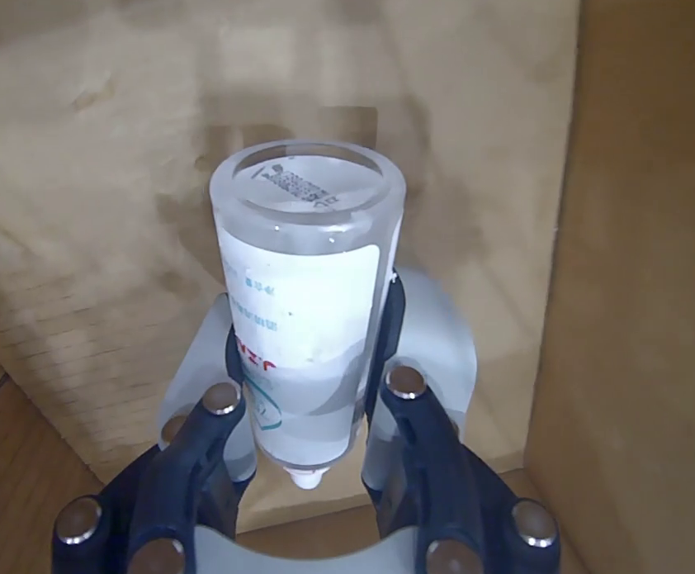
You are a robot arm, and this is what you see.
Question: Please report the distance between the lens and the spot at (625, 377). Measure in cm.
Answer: About 14.3 cm.

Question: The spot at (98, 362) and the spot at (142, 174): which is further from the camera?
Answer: The spot at (98, 362).

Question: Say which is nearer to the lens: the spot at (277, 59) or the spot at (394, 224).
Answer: The spot at (394, 224).

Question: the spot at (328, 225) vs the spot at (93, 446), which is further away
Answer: The spot at (93, 446).

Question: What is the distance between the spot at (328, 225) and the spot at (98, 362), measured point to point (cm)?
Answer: About 13.5 cm.

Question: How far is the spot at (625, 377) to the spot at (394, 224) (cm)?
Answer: About 11.7 cm.

